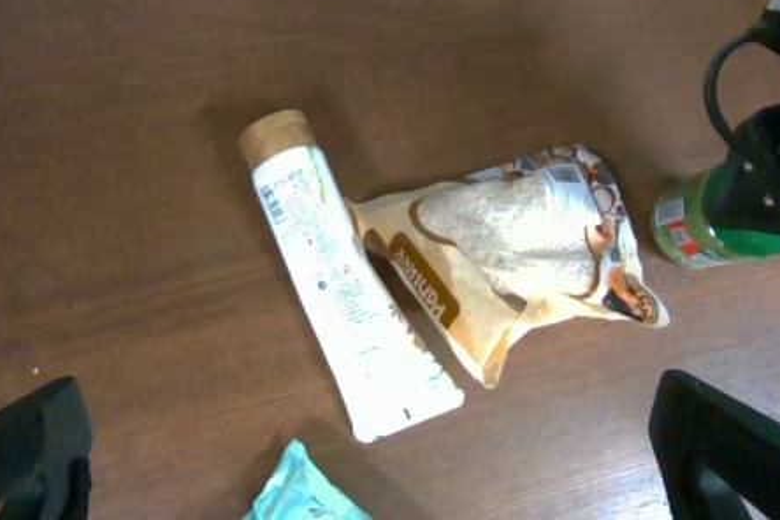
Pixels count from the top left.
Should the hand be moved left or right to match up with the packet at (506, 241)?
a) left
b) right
b
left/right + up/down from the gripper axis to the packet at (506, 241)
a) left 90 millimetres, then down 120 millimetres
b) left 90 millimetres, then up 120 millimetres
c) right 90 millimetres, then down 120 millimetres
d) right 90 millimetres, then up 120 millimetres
c
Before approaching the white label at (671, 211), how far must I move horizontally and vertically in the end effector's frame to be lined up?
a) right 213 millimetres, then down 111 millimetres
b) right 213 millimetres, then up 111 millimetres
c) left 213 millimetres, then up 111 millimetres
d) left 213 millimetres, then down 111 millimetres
a
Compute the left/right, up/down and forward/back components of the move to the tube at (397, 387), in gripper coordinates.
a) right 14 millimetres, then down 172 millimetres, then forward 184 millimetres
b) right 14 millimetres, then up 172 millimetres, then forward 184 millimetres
a
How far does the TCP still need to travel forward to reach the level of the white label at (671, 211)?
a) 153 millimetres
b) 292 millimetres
b
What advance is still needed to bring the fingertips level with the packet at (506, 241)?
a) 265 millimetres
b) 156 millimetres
a
